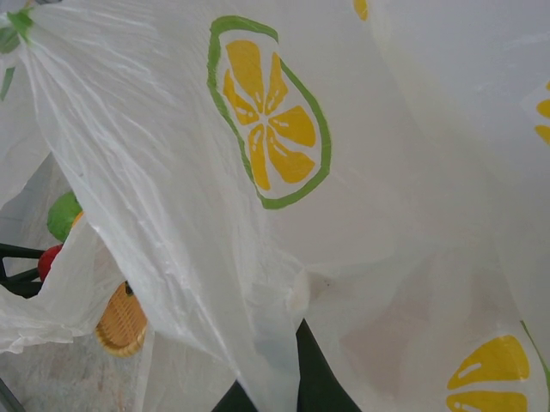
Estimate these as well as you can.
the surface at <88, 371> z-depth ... 0.397 metres
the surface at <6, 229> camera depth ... 0.656 metres
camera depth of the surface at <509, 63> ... 0.223 metres
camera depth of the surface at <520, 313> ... 0.188 metres
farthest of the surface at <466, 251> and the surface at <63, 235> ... the surface at <63, 235>
